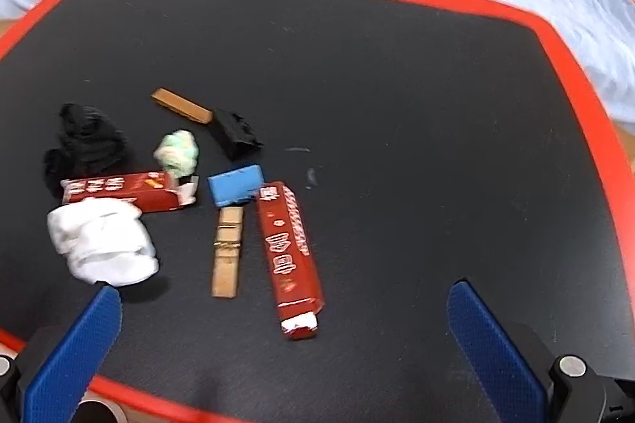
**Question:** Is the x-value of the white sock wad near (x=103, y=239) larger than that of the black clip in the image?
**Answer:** no

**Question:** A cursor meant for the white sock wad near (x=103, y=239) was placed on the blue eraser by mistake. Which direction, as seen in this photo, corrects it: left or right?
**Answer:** left

